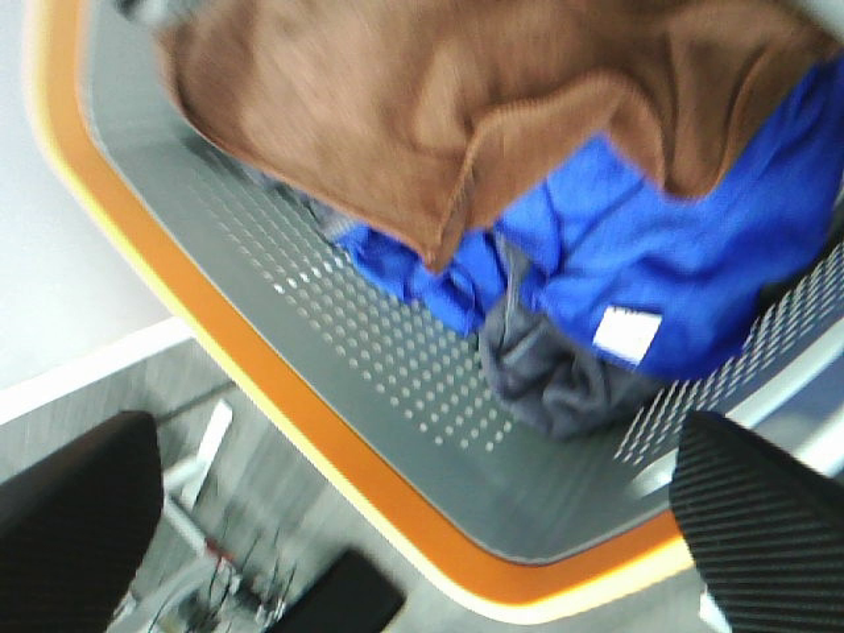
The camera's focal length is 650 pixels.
Figure out whether the dark grey cloth located at (554, 383) lies left or right of the hand.

Right

How far away from the viewer does the blue cloth located at (660, 251) sit?

Around 11.8 in

The reddish-brown towel located at (394, 119) is the target. How far do I shift sideways and vertically to align?

Left: 0.3 in and up: 1.4 in

does the perforated grey basket located at (394, 383) fall within 4 in of gripper tips

No

Is the blue cloth located at (660, 251) sitting left or right of the fingertips?

Right

